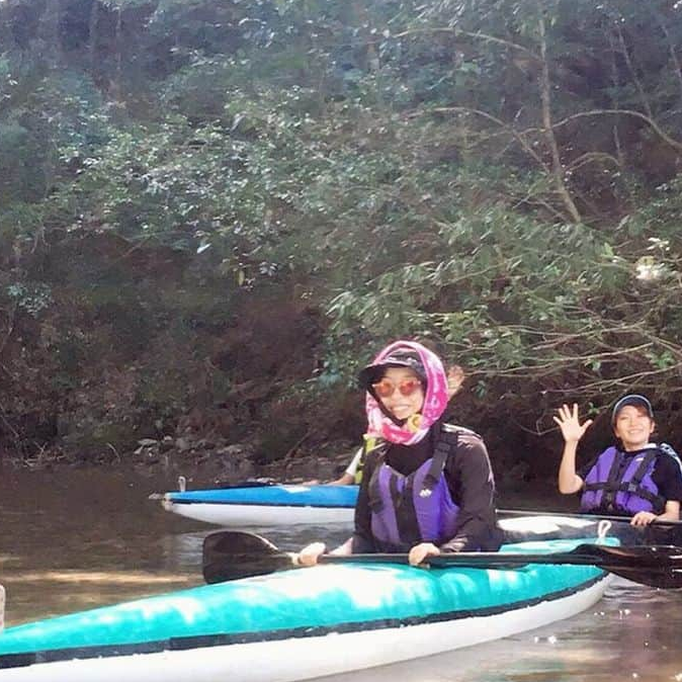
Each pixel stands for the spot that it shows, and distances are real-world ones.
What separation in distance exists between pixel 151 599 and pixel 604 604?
321 centimetres

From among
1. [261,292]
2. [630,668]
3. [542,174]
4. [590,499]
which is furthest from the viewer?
[261,292]

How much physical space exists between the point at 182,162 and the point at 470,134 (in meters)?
4.84

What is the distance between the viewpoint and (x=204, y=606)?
4.26 m

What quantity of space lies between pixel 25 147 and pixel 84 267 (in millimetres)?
2015

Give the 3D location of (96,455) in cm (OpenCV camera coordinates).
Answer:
(-381, 179, 1959)

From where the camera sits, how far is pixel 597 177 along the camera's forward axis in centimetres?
1142

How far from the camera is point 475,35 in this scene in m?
10.7

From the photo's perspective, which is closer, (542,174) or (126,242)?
(542,174)

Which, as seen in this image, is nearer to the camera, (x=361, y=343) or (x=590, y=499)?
(x=590, y=499)

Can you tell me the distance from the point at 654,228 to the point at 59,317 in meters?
12.8

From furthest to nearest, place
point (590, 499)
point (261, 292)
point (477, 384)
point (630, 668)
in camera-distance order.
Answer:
point (261, 292) > point (477, 384) > point (590, 499) > point (630, 668)

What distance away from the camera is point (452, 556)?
517 cm

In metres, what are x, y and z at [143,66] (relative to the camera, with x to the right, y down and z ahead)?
(-3.24, -4.50, 21.01)

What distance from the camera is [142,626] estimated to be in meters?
4.01

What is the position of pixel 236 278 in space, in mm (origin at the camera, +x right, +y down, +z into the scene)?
(-1461, -864, 17646)

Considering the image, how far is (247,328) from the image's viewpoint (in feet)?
64.1

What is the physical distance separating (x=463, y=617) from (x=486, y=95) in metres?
7.25

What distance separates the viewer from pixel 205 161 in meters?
14.3

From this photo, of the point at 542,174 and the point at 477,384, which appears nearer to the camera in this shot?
the point at 542,174

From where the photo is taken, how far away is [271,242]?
13624 mm

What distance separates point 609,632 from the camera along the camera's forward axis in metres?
5.75

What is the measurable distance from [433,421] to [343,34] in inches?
327
